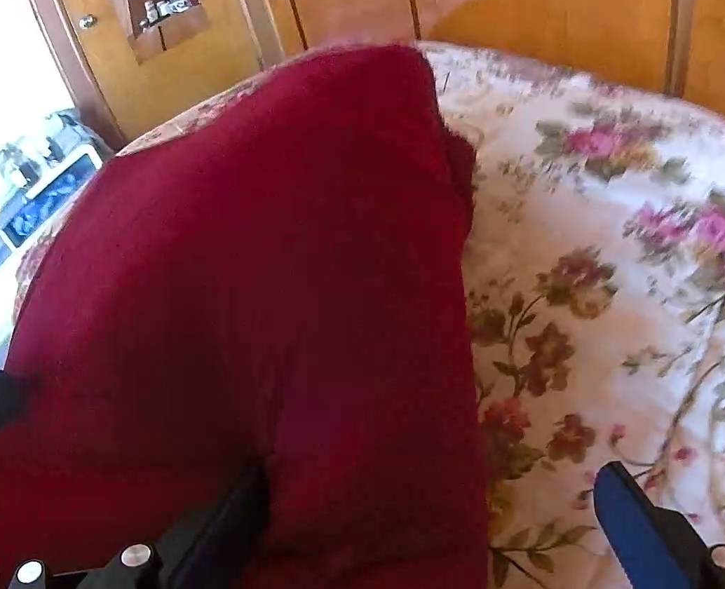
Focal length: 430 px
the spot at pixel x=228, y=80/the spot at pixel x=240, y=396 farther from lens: the spot at pixel x=228, y=80
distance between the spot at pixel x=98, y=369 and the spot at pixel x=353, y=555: 3.6 inches
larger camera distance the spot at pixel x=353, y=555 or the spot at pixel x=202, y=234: the spot at pixel x=202, y=234
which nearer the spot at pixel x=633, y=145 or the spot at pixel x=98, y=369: the spot at pixel x=98, y=369
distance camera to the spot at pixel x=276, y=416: 4.1 inches
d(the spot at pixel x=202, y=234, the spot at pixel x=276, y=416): 2.2 inches
